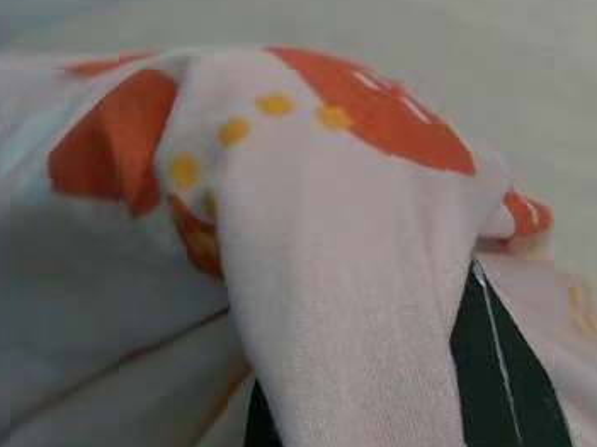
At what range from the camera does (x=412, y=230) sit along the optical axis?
82 millimetres

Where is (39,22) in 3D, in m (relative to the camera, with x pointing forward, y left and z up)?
(0.902, 0.337, 0.263)

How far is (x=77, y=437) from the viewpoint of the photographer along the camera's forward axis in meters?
0.141

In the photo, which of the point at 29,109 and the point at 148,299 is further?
the point at 29,109

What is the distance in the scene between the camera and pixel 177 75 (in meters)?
0.108

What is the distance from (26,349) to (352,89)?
0.092 metres

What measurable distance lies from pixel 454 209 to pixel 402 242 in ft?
0.044

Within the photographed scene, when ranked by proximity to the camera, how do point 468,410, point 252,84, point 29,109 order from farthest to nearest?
point 29,109 > point 252,84 > point 468,410

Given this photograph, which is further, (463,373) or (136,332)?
(136,332)

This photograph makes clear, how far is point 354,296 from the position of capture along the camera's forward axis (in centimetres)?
7.2

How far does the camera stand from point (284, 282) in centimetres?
7.2

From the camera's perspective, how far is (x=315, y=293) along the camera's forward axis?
71mm

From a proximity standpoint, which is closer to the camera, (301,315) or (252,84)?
(301,315)

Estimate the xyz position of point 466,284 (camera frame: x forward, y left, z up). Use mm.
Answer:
(81, -20, -7)

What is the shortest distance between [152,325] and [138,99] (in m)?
0.040

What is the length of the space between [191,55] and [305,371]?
0.059m

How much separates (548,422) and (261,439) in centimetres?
2.9

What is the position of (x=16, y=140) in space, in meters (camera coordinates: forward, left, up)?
(0.156, 0.062, 0.019)

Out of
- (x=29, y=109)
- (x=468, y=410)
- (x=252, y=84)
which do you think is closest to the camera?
(x=468, y=410)

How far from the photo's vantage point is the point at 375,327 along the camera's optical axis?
7.2cm

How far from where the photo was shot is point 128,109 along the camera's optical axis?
112 mm

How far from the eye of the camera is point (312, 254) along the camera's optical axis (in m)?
0.074
